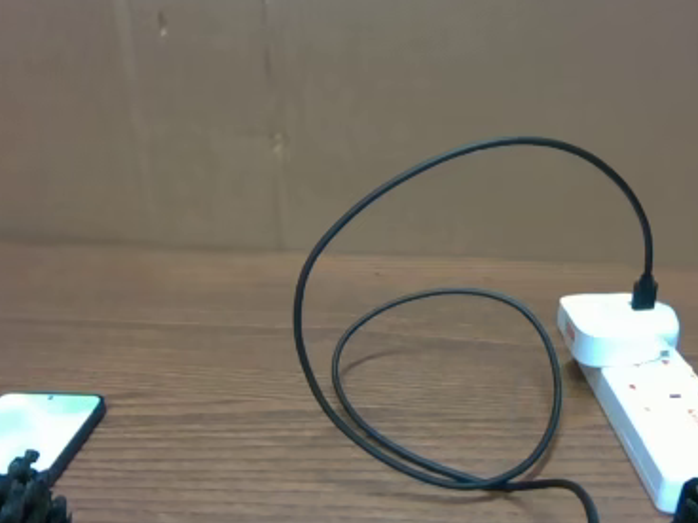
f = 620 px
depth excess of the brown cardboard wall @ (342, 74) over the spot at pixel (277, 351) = 0.099 metres.
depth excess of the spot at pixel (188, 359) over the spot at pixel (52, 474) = 0.115 metres.
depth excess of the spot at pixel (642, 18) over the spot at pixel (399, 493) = 0.176 metres.
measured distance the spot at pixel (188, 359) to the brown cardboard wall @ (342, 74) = 0.291 metres.
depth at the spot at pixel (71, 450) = 0.370 metres.
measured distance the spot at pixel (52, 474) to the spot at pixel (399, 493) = 0.198 metres.
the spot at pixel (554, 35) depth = 0.528 metres.
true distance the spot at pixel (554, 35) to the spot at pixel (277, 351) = 0.356 metres.
